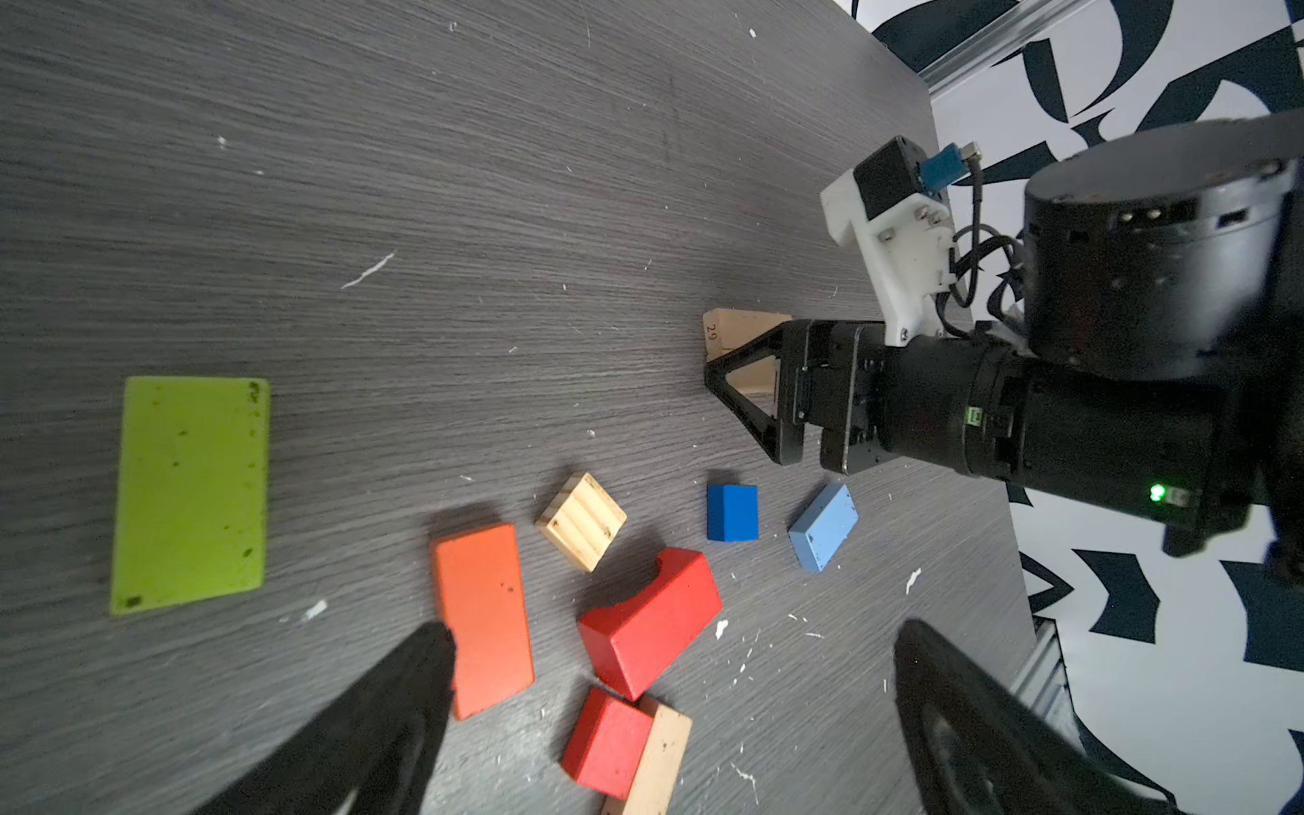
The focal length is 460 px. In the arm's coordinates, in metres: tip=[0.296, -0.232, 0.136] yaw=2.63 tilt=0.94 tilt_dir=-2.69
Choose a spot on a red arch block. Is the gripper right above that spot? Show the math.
Red arch block: pixel (640, 632)
Where the gripper would land: (492, 590)
Gap right in the image ≈ 0.061 m
Gap up in the image ≈ -0.020 m
Image right, in the arm's axes = (cos(yaw), sin(yaw)) = (cos(2.63), sin(2.63)) = (-0.872, 0.490)
Image up, in the arm's axes = (-sin(yaw), cos(yaw)) = (-0.490, -0.872)
Move = gap right × image right + gap up × image up = 0.061 × (-0.872, 0.490) + (-0.020) × (-0.490, -0.872) = (-0.043, 0.047) m
Goal = tip + move = (0.296, -0.232) + (-0.043, 0.047) = (0.253, -0.185) m
Distance to move = √((-0.043)² + 0.047²) = 0.064 m
Lined up (within 0.02 m)? 0.064 ≥ 0.02, so no
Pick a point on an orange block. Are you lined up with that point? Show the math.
Orange block: pixel (473, 562)
Where the gripper would land: (492, 590)
Gap right in the image ≈ -0.008 m
Gap up in the image ≈ 0.010 m
Image right, in the arm's axes = (cos(yaw), sin(yaw)) = (cos(2.63), sin(2.63)) = (-0.872, 0.490)
Image up, in the arm's axes = (-sin(yaw), cos(yaw)) = (-0.490, -0.872)
Move = gap right × image right + gap up × image up = -0.008 × (-0.872, 0.490) + 0.010 × (-0.490, -0.872) = (0.002, -0.013) m
Goal = tip + move = (0.296, -0.232) + (0.002, -0.013) = (0.298, -0.245) m
Distance to move = √(0.002² + (-0.013)²) = 0.013 m
Lined up (within 0.02 m)? 0.013 < 0.02, so yes
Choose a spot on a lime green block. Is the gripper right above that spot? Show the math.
Lime green block: pixel (192, 468)
Where the gripper would land: (492, 590)
Gap right in the image ≈ -0.089 m
Gap up in the image ≈ 0.038 m
Image right, in the arm's axes = (cos(yaw), sin(yaw)) = (cos(2.63), sin(2.63)) = (-0.872, 0.490)
Image up, in the arm's axes = (-sin(yaw), cos(yaw)) = (-0.490, -0.872)
Move = gap right × image right + gap up × image up = -0.089 × (-0.872, 0.490) + 0.038 × (-0.490, -0.872) = (0.059, -0.077) m
Goal = tip + move = (0.296, -0.232) + (0.059, -0.077) = (0.355, -0.309) m
Distance to move = √(0.059² + (-0.077)²) = 0.097 m
Lined up (within 0.02 m)? 0.097 ≥ 0.02, so no
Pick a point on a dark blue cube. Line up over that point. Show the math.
Dark blue cube: pixel (731, 499)
Where the gripper would land: (492, 590)
Gap right in the image ≈ 0.132 m
Gap up in the image ≈ 0.035 m
Image right, in the arm's axes = (cos(yaw), sin(yaw)) = (cos(2.63), sin(2.63)) = (-0.872, 0.490)
Image up, in the arm's axes = (-sin(yaw), cos(yaw)) = (-0.490, -0.872)
Move = gap right × image right + gap up × image up = 0.132 × (-0.872, 0.490) + 0.035 × (-0.490, -0.872) = (-0.132, 0.034) m
Goal = tip + move = (0.296, -0.232) + (-0.132, 0.034) = (0.164, -0.198) m
Distance to move = √((-0.132)² + 0.034²) = 0.136 m
Lined up already (within 0.02 m)? 0.136 ≥ 0.02, so no
